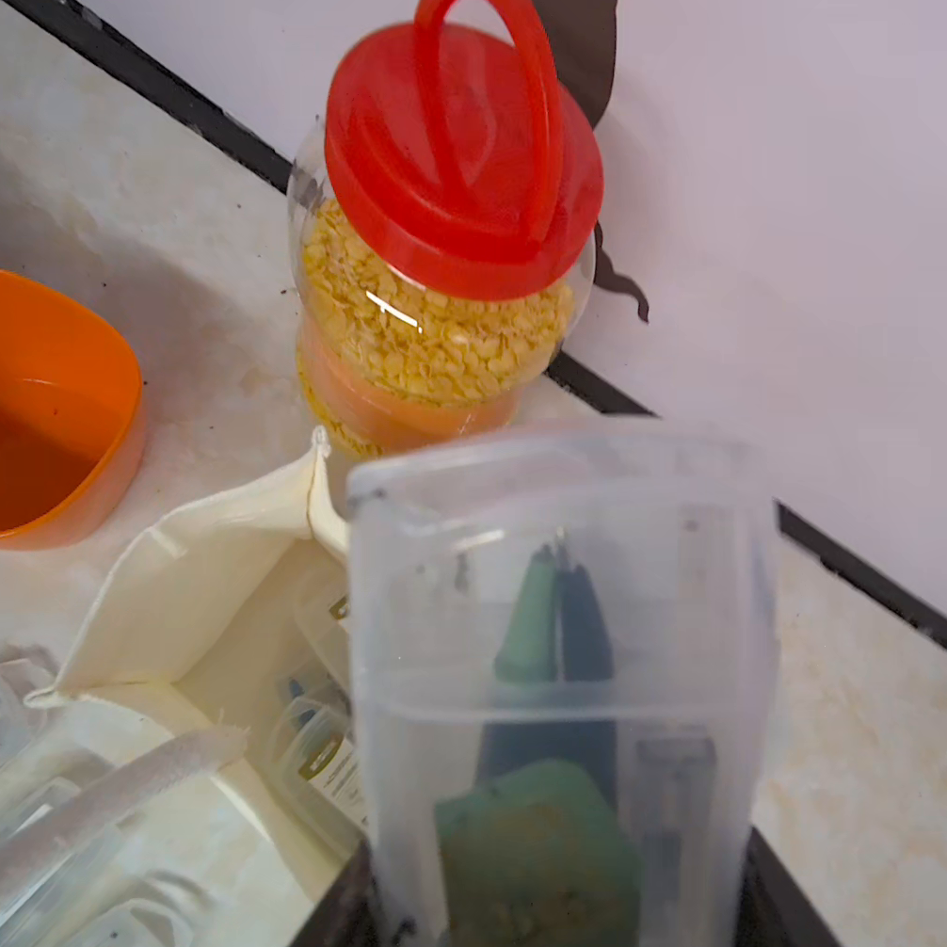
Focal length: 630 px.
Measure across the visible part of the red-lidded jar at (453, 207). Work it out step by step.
Real size ~ 12.8 cm
Edges: (292, 216), (601, 200)
Size in pixels = sqrt((601 - 292)**2 + (216 - 200)**2) = 309 px
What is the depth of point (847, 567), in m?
0.533
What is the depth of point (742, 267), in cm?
39.6
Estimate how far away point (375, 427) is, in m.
0.328
